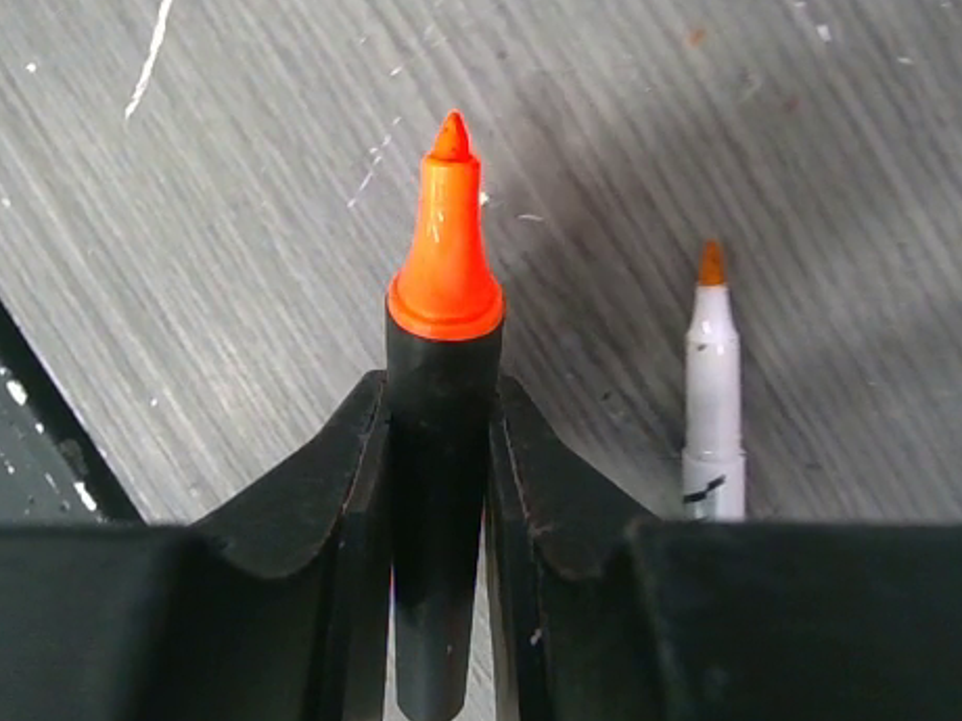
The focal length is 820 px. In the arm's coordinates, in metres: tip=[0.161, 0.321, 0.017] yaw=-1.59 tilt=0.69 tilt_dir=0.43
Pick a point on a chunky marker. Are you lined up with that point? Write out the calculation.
Chunky marker: pixel (440, 473)
Where the gripper would land if lowered vertically: (454, 378)
Gap right in the picture: about 0.011 m
Gap up in the picture: about -0.001 m
Picture right, in the arm's axes = (cos(yaw), sin(yaw)) = (cos(-1.59), sin(-1.59)) = (-0.019, -1.000)
Picture up, in the arm's axes = (-sin(yaw), cos(yaw)) = (1.000, -0.019)
Move = gap right * picture right + gap up * picture up = 0.011 * (-0.019, -1.000) + (-0.001) * (1.000, -0.019) = (-0.001, -0.011) m
Goal = tip + move = (0.161, 0.321) + (-0.001, -0.011) = (0.160, 0.310) m
Distance to move = sqrt((-0.001)^2 + (-0.011)^2) = 0.011 m
Lined up (within 0.02 m)? 0.011 < 0.02, so yes
